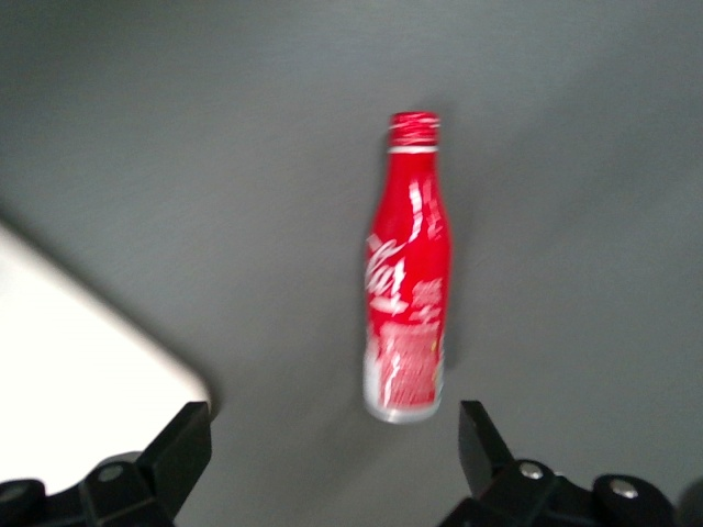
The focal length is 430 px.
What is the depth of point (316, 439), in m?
0.310
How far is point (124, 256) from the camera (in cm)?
27.6
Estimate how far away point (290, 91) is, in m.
0.255
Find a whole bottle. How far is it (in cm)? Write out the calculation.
Location: (409, 268)
Endpoints: (399, 423), (416, 111)
Size in pixels = sqrt((416 - 399)^2 + (423 - 111)^2) = 312 px
Physical size ≈ 18.1 cm
Depth = focal length * physical size / size in pixels = 430 * 18.1 / 312 = 24.9 cm
